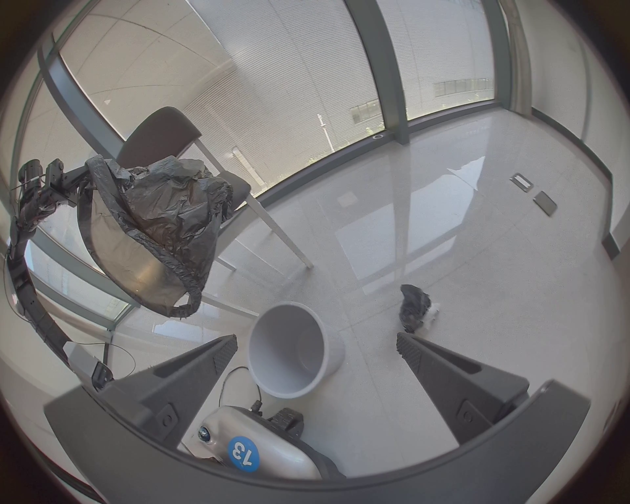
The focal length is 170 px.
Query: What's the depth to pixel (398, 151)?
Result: about 0.906 meters
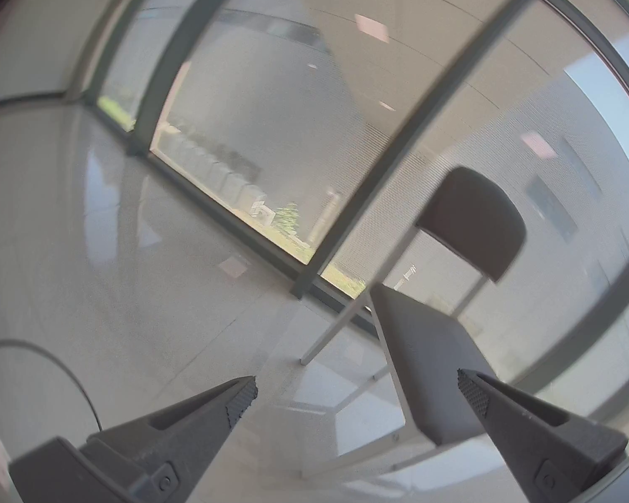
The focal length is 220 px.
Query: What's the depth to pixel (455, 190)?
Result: about 0.399 meters
